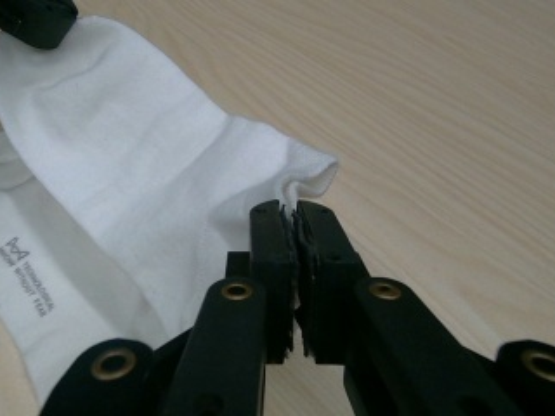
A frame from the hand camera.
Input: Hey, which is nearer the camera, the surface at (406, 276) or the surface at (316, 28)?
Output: surface at (406, 276)
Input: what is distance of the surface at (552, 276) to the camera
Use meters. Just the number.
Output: 0.213
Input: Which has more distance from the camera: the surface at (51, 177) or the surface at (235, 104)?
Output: surface at (235, 104)
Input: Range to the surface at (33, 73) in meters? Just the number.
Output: 0.160
